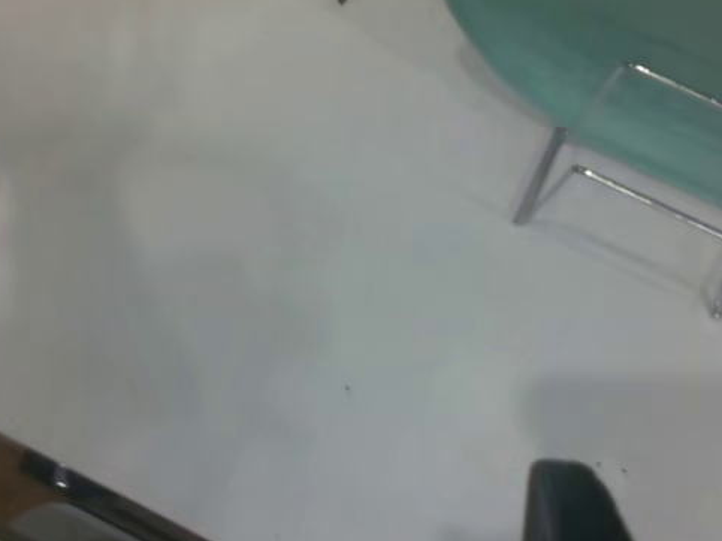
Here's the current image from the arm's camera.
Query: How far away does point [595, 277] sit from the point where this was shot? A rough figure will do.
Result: Approximately 0.38 meters.
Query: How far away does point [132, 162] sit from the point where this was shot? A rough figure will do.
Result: Approximately 0.42 meters.
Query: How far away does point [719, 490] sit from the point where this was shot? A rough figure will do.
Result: Approximately 0.36 meters.
